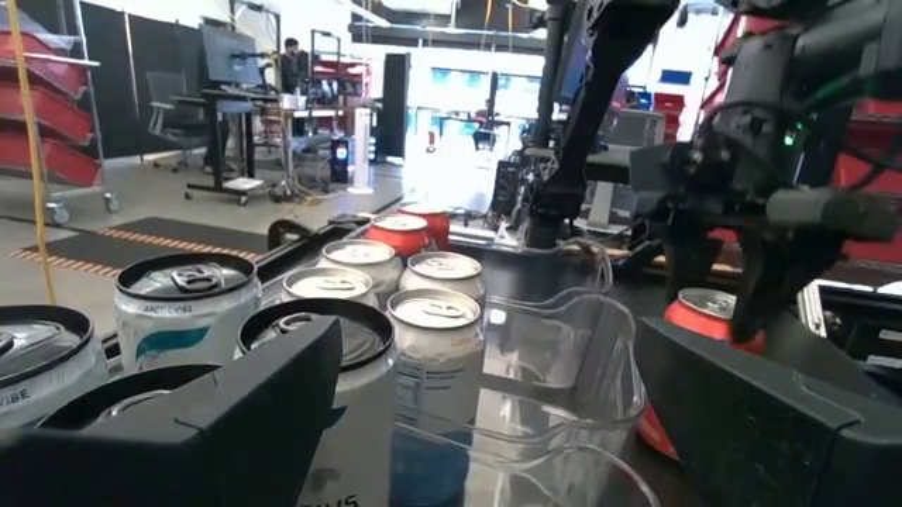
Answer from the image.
Q: Distance the end effector must still advance to come level with the red soda can at (420, 210)?
A: approximately 40.1 cm
Q: Forward distance along the gripper's pointing direction, fingertips to the grey can at (312, 282)?
A: approximately 17.0 cm
Q: Give the horizontal offset in the image from the fingertips to the grey can at (312, 282).
A: left 10.1 cm
Q: is the gripper right of the red soda can at (420, 210)
A: yes
